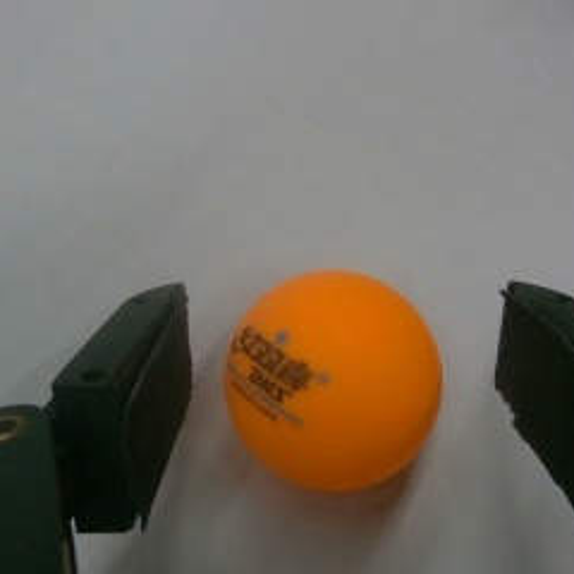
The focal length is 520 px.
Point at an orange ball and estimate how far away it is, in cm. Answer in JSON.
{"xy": [333, 379], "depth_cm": 7.9}
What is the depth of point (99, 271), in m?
0.127
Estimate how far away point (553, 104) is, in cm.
19.6
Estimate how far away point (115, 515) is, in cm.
6.7
